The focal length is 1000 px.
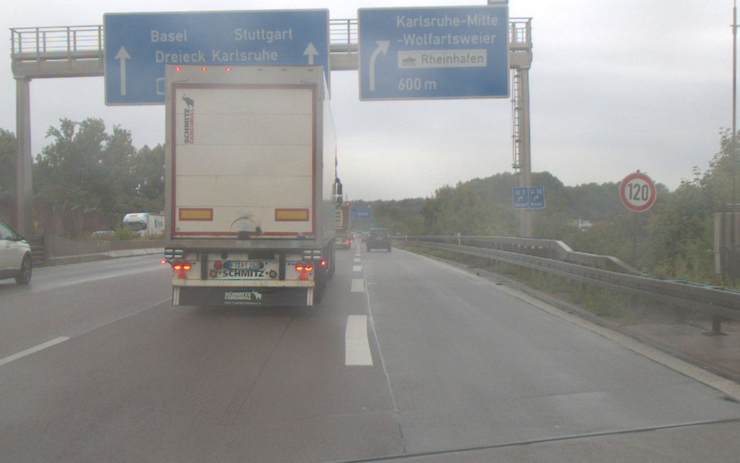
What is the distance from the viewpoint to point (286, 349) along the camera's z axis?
12.1 meters

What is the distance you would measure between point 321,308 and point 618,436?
8457 mm

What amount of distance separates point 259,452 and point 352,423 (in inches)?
45.8

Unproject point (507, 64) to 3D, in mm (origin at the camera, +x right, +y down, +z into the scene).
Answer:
(5461, -6319, 39738)

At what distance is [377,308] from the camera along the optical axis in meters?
18.0

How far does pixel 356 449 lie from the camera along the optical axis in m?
6.81

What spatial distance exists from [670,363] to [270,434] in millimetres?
5562

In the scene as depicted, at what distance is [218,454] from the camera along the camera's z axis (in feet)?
21.8

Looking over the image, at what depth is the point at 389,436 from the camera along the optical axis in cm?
716

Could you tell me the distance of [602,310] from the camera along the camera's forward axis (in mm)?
16570

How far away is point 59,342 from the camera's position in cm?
1255

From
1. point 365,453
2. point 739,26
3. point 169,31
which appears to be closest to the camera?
point 365,453

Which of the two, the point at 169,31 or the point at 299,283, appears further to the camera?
the point at 169,31

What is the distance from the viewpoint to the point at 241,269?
50.4ft

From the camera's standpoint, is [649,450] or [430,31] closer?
[649,450]

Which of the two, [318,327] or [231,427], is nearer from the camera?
[231,427]

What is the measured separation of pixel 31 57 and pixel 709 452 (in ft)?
123

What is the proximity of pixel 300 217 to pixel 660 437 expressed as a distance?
886 centimetres

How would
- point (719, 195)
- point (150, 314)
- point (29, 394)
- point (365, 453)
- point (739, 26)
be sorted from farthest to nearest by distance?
point (719, 195), point (739, 26), point (150, 314), point (29, 394), point (365, 453)

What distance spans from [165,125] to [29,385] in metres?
6.64

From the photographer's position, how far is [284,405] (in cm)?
830

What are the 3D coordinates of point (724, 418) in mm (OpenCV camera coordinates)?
(2823, 1422, 8022)

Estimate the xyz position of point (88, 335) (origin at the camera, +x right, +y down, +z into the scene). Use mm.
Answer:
(-4150, 1454, 14605)
